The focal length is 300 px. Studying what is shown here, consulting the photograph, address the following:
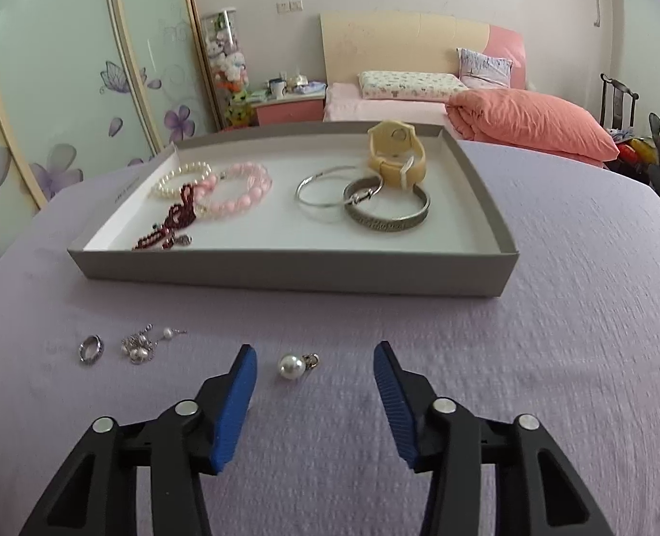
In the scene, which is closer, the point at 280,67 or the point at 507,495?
the point at 507,495

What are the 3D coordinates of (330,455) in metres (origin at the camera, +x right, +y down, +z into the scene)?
(0.001, 0.080, 0.108)

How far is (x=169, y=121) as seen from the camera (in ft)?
4.557

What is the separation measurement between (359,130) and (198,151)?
19.5cm

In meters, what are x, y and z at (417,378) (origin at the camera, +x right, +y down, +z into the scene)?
(0.028, 0.035, 0.088)

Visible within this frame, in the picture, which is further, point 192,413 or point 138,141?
point 138,141

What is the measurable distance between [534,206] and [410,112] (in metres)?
1.285

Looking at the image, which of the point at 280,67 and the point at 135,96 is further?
the point at 280,67

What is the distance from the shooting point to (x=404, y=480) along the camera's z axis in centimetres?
9.7

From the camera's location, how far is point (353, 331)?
15.2 centimetres

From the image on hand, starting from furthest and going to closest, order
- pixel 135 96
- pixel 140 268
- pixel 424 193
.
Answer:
1. pixel 135 96
2. pixel 424 193
3. pixel 140 268

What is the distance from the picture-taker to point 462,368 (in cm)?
13.1

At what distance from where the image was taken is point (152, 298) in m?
0.177

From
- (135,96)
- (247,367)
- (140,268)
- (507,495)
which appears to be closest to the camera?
(507,495)

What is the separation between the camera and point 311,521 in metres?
0.087

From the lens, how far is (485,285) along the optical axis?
149 mm

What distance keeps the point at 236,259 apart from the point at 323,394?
0.274 feet

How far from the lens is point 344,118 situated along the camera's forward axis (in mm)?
1259

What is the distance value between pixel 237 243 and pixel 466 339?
0.540 ft

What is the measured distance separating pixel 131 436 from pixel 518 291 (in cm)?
20.5

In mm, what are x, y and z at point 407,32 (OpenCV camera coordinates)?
(538, -1564, 1450)

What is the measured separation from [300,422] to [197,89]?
2.213m

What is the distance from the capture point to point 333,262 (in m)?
0.149
